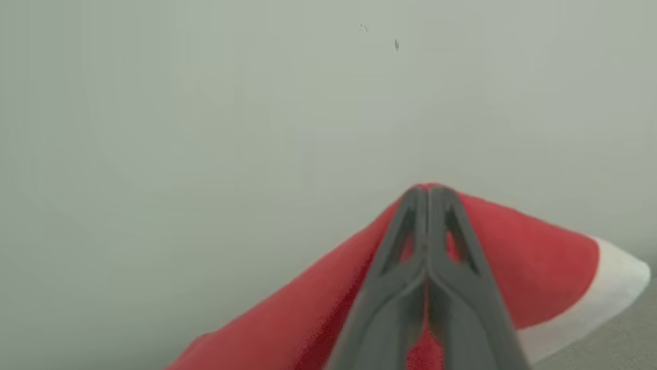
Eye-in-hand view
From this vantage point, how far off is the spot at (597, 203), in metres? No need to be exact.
0.53 m
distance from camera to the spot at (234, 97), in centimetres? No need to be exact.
42 cm
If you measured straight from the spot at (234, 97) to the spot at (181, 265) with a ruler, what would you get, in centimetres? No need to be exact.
19 cm
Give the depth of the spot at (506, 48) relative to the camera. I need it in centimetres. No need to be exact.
41 cm
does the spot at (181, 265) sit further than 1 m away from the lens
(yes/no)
no
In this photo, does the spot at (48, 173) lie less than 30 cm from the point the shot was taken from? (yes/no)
no
